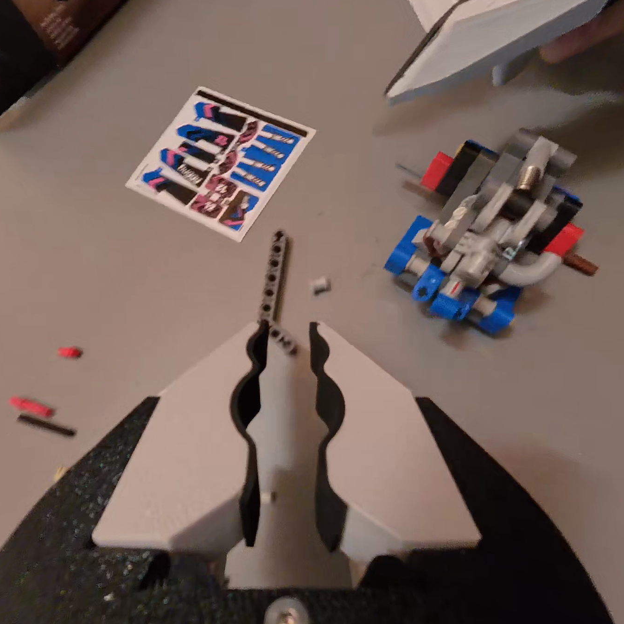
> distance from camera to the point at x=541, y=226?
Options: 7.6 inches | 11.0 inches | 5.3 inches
5.3 inches
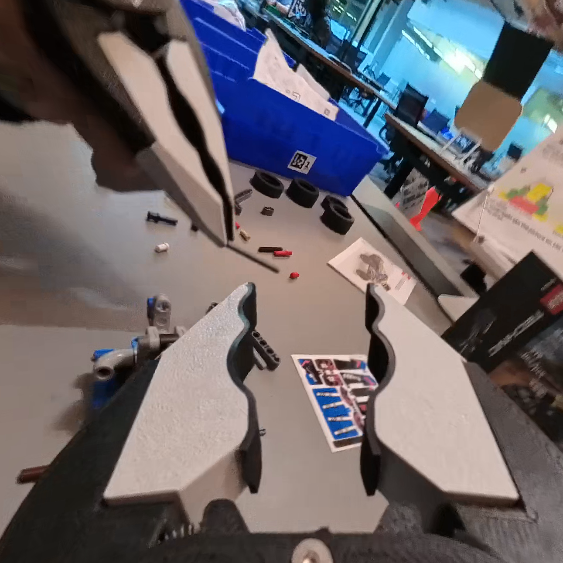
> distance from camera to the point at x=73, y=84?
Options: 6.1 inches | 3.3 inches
6.1 inches
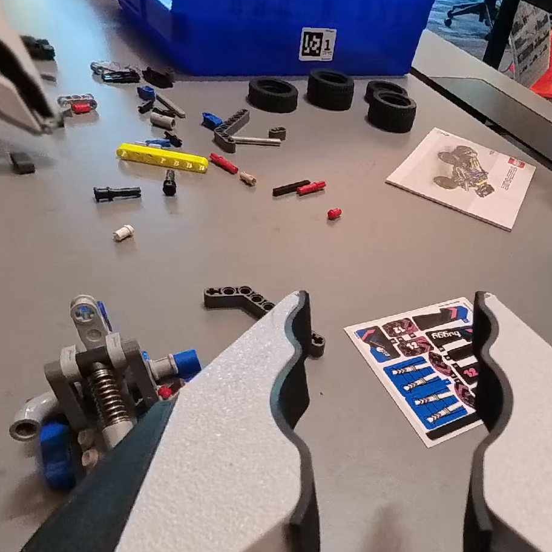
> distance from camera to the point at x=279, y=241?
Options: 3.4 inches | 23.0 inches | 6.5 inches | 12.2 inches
12.2 inches
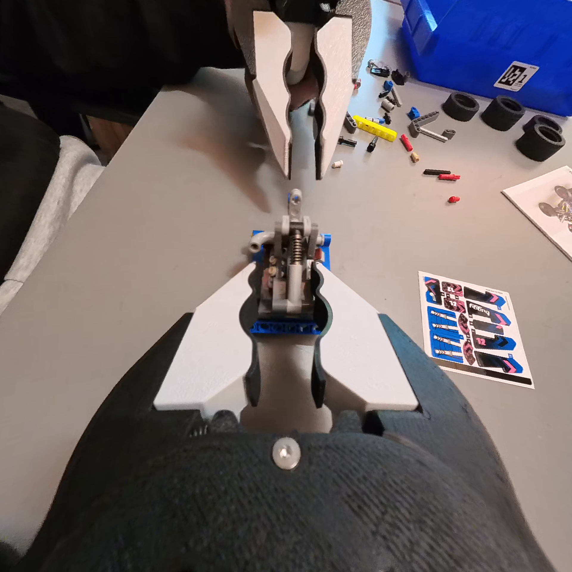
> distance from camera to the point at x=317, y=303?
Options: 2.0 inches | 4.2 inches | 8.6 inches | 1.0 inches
4.2 inches
